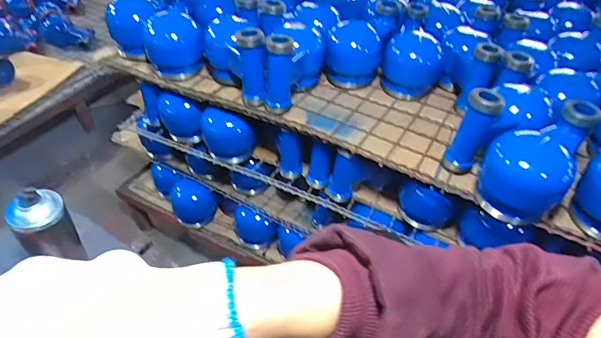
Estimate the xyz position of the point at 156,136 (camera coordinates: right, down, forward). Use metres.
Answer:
(-0.275, -0.062, 0.766)

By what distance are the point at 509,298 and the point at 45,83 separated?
134.8 centimetres

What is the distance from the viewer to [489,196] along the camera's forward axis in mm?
478

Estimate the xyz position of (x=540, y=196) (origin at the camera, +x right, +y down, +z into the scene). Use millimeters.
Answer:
(267, 30, 446)

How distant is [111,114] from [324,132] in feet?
3.312

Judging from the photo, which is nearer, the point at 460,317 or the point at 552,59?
the point at 460,317

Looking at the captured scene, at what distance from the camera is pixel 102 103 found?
1313mm

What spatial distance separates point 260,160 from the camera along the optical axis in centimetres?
72.3

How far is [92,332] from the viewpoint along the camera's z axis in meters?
0.183

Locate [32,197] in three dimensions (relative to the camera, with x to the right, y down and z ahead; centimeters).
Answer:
(-33.3, 3.5, 49.7)

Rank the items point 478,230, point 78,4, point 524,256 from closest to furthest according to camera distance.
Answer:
1. point 524,256
2. point 478,230
3. point 78,4

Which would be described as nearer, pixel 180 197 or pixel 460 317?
pixel 460 317

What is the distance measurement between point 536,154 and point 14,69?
1.403 m

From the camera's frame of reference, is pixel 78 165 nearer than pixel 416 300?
No

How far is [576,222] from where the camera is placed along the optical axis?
492 millimetres

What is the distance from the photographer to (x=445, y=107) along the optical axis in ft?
2.229

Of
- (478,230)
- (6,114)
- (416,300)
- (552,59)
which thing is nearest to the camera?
(416,300)

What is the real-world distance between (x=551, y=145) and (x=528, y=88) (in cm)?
14.9

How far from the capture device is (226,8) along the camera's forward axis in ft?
2.403

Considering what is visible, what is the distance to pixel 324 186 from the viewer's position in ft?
2.226

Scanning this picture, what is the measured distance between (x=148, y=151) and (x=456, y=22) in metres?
0.687

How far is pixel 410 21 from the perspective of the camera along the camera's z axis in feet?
2.316

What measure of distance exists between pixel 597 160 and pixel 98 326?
1.826ft
